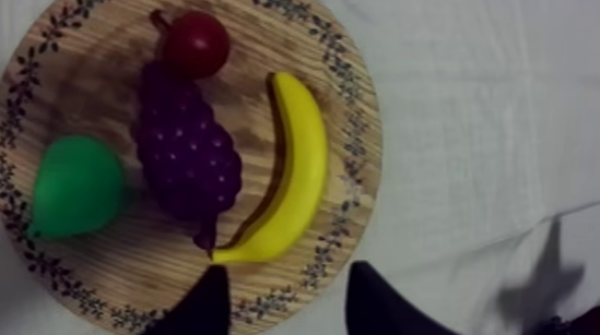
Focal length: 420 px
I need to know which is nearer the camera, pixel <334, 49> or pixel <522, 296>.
Pixel <334, 49>
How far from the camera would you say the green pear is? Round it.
25cm
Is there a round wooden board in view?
Yes
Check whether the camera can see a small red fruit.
Yes
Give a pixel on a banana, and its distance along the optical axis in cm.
<290, 177>, 32cm
